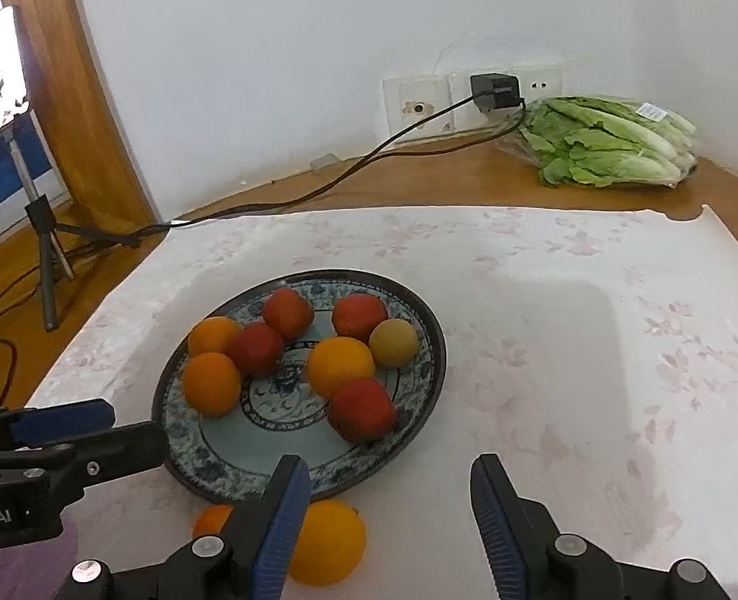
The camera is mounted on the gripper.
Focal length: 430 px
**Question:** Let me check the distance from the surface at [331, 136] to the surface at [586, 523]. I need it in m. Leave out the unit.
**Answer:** 0.516

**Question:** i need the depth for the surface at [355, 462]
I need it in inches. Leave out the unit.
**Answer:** 7.4

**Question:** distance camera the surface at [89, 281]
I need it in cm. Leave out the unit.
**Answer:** 46.1

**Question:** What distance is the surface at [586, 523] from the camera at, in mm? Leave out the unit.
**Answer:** 149

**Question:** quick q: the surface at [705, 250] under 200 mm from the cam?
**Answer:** no

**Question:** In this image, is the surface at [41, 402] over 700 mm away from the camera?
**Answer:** no

